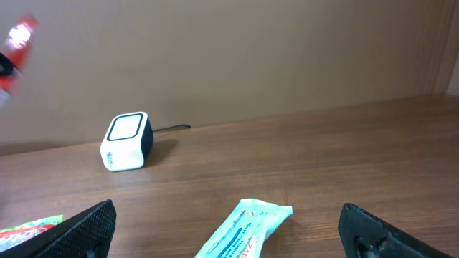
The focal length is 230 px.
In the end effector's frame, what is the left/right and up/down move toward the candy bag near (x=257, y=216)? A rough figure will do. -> 4cm right, then 15cm down
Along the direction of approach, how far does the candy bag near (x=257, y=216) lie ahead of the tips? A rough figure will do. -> 15cm
